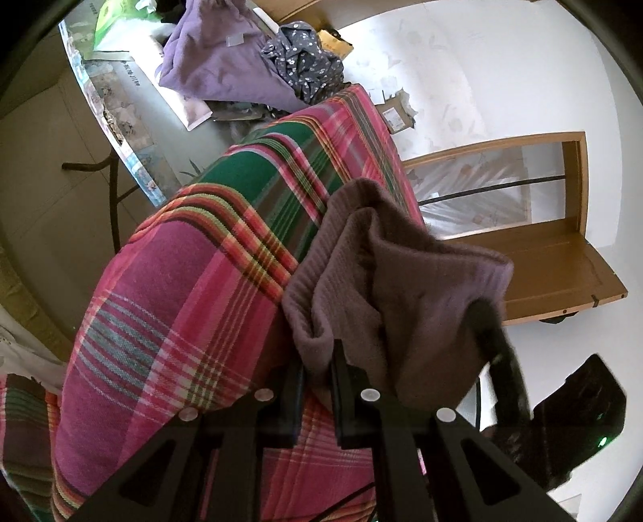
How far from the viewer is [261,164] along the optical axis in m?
0.128

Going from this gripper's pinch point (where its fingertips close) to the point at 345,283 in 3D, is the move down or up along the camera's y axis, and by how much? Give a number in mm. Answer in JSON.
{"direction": "up", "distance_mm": 34}

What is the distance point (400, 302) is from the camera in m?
0.152

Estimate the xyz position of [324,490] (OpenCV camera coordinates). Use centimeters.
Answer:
(0.4, 14.0, 12.3)

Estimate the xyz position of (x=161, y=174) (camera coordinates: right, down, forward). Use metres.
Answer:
(-0.148, -0.102, 0.180)

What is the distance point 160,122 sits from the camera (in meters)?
0.174

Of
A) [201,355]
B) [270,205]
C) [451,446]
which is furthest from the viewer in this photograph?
[270,205]

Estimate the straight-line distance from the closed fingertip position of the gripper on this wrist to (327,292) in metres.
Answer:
0.030

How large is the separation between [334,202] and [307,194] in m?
0.026

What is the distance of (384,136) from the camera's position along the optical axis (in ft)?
1.566

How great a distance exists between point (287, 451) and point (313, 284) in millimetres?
94

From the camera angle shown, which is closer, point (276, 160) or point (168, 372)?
point (168, 372)

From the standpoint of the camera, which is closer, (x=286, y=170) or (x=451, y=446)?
(x=451, y=446)

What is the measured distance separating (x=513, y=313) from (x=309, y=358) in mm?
1381

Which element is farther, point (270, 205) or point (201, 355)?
point (270, 205)

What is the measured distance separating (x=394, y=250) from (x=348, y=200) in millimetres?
58

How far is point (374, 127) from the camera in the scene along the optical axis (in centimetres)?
40.2

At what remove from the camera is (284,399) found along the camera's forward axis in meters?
0.078

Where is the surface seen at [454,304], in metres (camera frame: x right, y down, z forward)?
(0.083, 0.013, 0.135)

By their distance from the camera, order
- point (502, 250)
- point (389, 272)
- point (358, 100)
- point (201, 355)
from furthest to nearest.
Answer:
point (502, 250), point (358, 100), point (389, 272), point (201, 355)

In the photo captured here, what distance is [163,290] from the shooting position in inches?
2.96

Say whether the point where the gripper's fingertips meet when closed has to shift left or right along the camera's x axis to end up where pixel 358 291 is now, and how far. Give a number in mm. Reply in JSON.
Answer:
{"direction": "right", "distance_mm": 26}

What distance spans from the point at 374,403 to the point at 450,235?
2203 millimetres

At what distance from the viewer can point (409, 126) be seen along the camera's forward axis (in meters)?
1.109

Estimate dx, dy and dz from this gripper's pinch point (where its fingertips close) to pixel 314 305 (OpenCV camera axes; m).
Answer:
(-0.002, -0.023, -0.005)

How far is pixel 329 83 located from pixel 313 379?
514mm

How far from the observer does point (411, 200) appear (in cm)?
56.7
